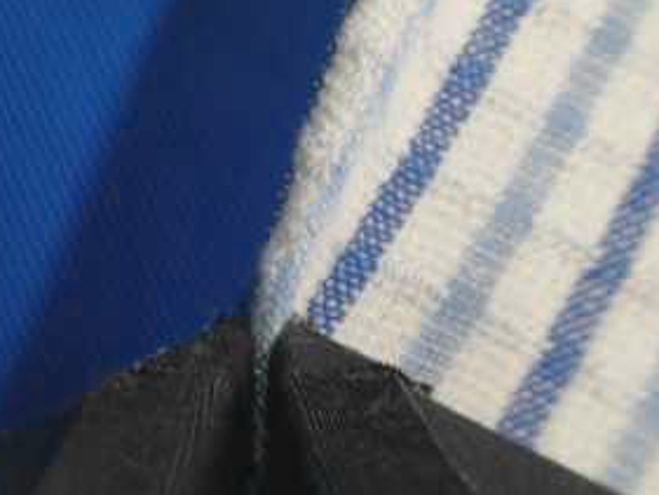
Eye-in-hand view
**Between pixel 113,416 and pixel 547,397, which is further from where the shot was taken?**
Of pixel 547,397 and pixel 113,416, the one with the larger depth is pixel 547,397.

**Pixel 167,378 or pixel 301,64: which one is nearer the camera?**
For pixel 167,378 versus pixel 301,64, closer to the camera is pixel 167,378.

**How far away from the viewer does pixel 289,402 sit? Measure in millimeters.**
Pixel 289,402 sits 126 millimetres from the camera.

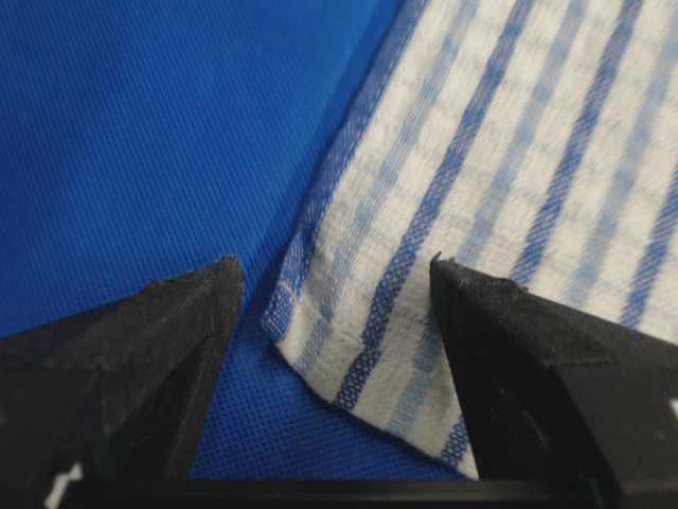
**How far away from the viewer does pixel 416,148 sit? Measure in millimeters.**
Pixel 416,148 sits 163 millimetres from the camera.

